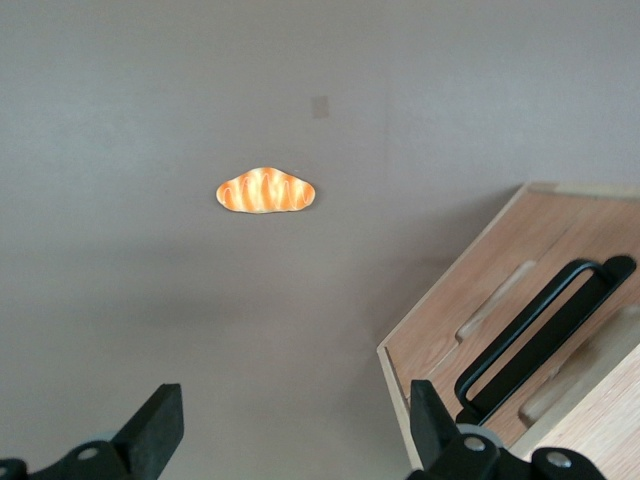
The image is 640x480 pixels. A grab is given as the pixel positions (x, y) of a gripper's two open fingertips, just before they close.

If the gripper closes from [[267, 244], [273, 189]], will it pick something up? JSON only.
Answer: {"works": false, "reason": "finger_hits_object"}

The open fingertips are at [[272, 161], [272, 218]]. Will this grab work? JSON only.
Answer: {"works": true}

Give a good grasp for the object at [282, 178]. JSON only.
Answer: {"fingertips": [[263, 160], [269, 218]]}

